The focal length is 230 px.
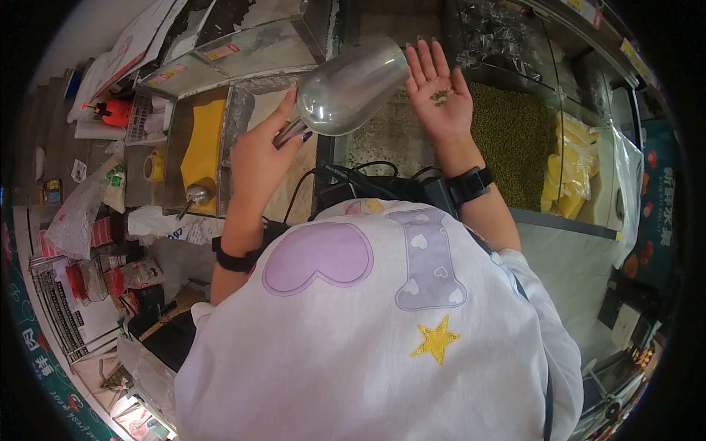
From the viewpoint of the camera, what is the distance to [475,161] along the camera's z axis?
0.251m

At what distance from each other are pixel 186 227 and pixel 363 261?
1.521 m

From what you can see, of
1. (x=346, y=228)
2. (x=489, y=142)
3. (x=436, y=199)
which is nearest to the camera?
(x=346, y=228)

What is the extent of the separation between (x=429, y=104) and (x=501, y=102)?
36.8cm

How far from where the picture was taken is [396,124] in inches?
23.43

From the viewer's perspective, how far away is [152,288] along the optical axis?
1.589 m

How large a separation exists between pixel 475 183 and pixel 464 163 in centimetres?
2.9

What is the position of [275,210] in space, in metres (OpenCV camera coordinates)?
(-0.204, -0.033, 0.654)

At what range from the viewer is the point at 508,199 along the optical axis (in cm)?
46.1

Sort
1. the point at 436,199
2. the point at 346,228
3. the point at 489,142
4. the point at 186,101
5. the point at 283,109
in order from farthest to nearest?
the point at 186,101 → the point at 489,142 → the point at 436,199 → the point at 283,109 → the point at 346,228

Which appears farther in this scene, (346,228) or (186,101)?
(186,101)

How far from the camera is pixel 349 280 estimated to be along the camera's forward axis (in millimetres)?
150

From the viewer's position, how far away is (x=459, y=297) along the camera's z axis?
0.134 meters

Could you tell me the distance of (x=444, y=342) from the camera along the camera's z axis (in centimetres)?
12.5

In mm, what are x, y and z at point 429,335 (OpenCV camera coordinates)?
(56, 74, 127)

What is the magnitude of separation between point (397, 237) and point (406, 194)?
14.5 centimetres

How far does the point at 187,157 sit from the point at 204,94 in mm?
242

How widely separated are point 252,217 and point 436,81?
299 mm

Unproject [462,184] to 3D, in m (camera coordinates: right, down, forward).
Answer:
(0.151, -0.047, 0.257)

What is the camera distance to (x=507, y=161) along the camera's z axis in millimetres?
465

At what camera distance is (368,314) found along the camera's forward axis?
5.44 inches

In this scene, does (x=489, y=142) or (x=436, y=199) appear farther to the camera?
(x=489, y=142)
